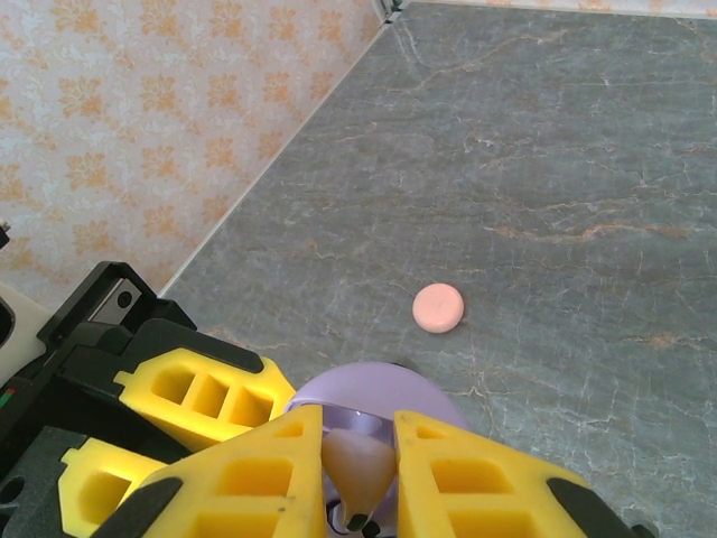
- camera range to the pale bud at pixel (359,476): 8.5 centimeters
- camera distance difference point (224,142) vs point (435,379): 29.4 centimeters
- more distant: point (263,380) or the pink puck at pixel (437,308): the pink puck at pixel (437,308)
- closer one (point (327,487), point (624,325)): point (327,487)
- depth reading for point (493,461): 6.9 centimeters
